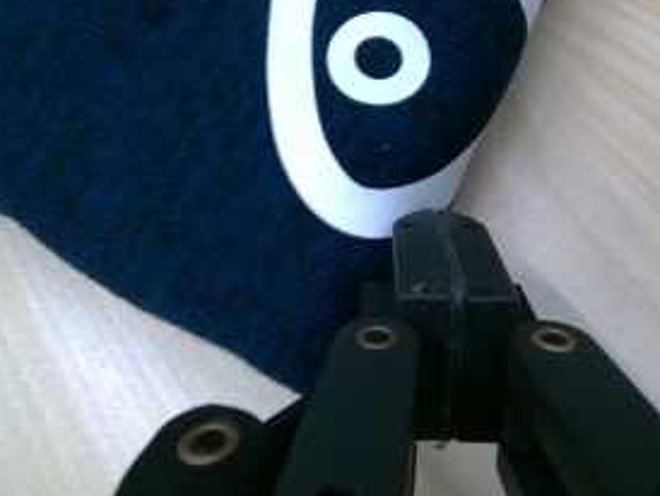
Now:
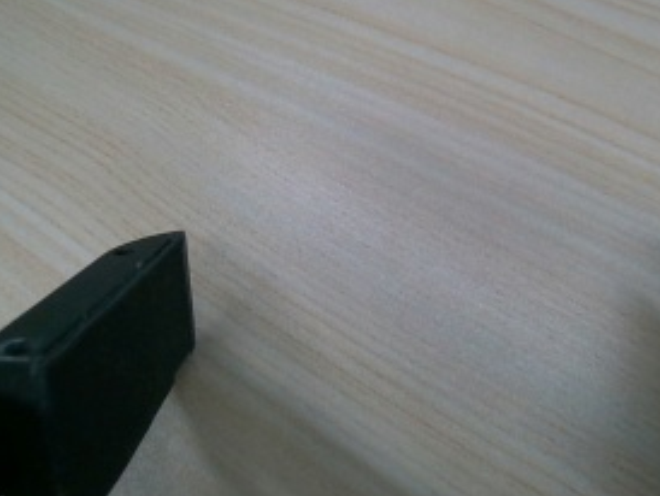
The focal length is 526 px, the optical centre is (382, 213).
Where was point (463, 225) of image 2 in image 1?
out of view
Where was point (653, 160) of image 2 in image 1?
out of view
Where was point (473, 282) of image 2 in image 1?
out of view
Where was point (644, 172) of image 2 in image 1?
out of view
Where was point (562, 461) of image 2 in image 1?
out of view
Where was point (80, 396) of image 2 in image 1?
on the gripper
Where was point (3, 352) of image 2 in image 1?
on the gripper
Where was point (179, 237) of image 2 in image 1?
on the gripper
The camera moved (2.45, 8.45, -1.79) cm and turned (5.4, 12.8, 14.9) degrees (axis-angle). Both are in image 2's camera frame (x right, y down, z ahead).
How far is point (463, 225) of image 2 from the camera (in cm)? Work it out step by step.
Match in image 1: out of view, so can't triangulate
Depth by eye: about 11.5 cm
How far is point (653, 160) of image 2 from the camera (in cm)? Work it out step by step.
Match in image 1: out of view, so can't triangulate
Depth by eye: about 12.2 cm
